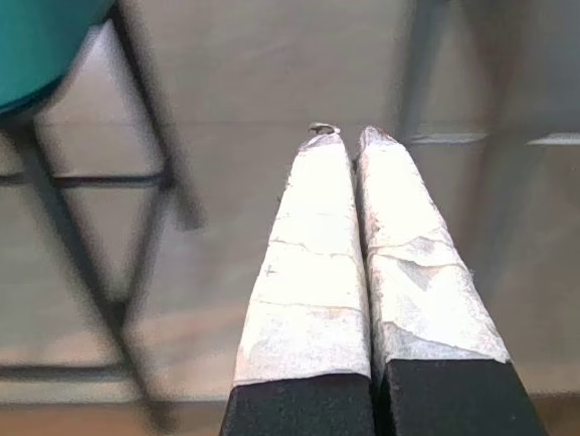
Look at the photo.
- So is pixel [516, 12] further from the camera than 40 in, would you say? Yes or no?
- No
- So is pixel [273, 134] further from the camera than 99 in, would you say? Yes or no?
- No
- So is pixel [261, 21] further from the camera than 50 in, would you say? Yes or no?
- Yes
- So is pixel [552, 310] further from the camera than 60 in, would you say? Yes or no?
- No
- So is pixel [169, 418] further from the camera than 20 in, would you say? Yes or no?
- Yes
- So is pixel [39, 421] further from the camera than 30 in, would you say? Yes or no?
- Yes
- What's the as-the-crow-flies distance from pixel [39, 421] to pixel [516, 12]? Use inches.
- 31.9 in
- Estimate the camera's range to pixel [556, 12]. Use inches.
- 17.2 in
